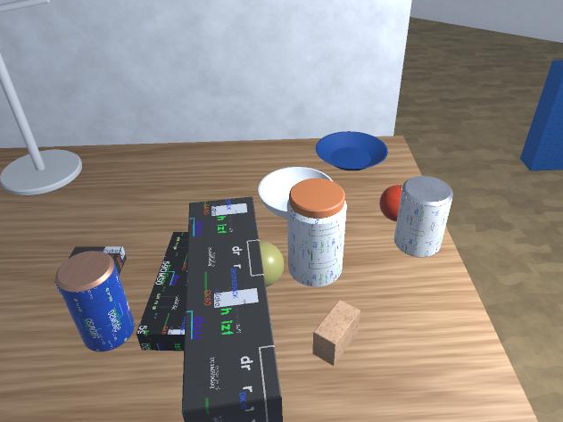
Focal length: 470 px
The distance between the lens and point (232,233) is 361 millimetres.
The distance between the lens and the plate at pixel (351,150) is 978 millimetres.
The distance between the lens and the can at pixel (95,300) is 554 millimetres.
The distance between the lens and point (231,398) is 256 millimetres.
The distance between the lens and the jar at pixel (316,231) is 615 millimetres.
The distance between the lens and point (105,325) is 582 millimetres.
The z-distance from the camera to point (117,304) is 583 millimetres.
